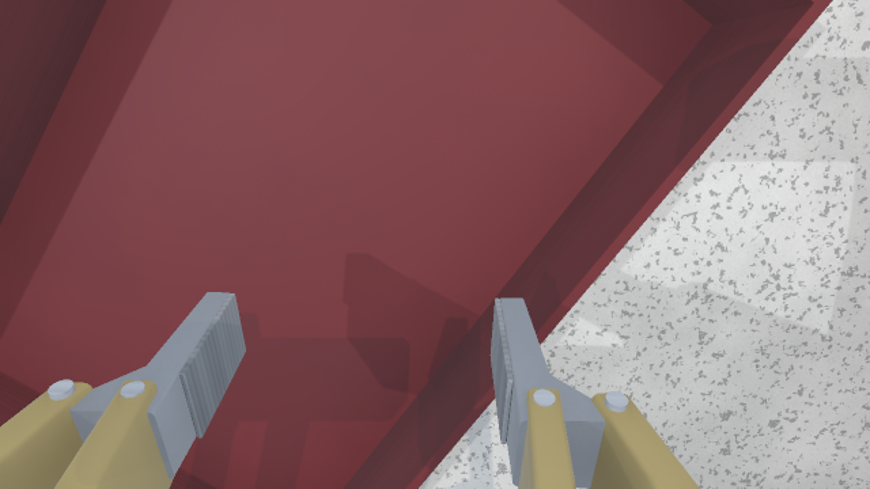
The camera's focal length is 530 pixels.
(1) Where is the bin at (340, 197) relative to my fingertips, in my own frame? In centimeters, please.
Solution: 1.7cm to the left, then 1.4cm up, then 6.1cm forward
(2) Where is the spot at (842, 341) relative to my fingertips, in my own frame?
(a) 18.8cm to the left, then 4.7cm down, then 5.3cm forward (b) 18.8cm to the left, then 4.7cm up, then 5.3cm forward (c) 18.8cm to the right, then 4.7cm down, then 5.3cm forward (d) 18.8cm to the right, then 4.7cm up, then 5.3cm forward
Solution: c
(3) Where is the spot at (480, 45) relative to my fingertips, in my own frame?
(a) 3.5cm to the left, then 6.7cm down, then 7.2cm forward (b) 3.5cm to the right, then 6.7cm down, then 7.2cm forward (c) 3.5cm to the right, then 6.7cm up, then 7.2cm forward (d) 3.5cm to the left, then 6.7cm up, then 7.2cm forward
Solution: c
